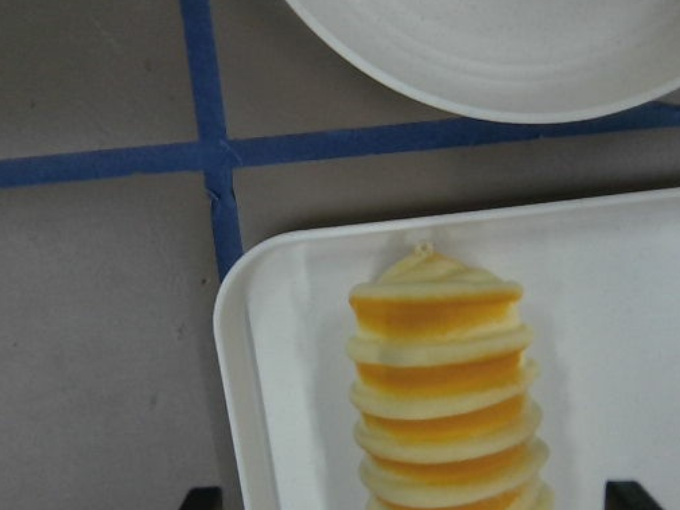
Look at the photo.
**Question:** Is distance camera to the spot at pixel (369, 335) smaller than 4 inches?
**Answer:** no

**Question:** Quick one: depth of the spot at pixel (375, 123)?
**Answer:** 8.8 inches

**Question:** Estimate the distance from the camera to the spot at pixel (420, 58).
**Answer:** 8.2 inches

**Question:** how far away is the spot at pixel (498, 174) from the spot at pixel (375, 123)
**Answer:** 1.9 inches

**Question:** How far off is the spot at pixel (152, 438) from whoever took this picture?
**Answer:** 9.8 inches

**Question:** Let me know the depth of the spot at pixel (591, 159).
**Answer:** 8.8 inches

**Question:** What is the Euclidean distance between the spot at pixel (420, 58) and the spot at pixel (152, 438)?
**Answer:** 6.9 inches

